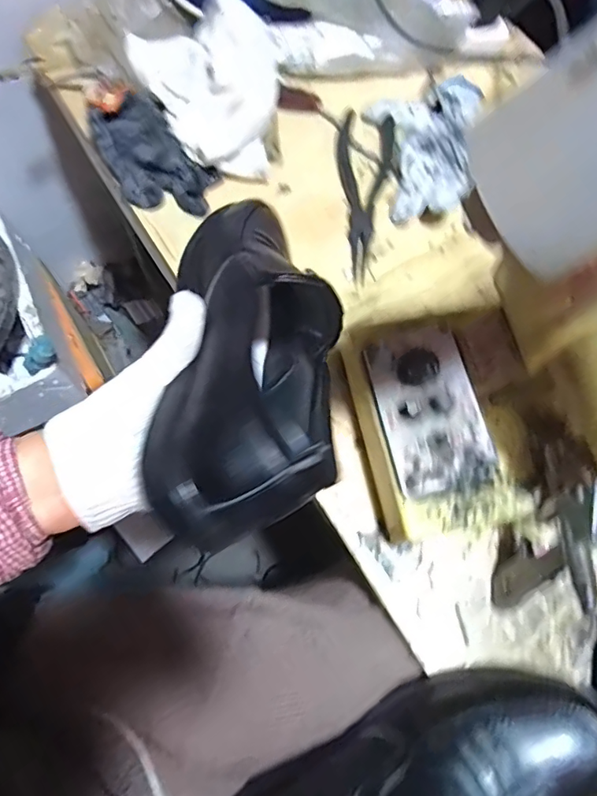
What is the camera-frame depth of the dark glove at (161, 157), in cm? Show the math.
Edge pixels: (93, 88), (206, 215)
Real span across the view ≈ 16.1 cm
Span in the image = √((206 - 93)² + (215 - 88)²) = 170 px
Focal length ≈ 520 px
Distance = focal length × real span / span in the image = 520 × 16.1 / 170 = 49.2 cm
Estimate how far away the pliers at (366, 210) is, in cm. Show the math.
Edge pixels: (354, 112), (354, 282)
Real span across the view ≈ 16.7 cm
Span in the image = 282 - 112 = 170 px
Distance = focal length × real span / span in the image = 520 × 16.7 / 170 = 51.1 cm
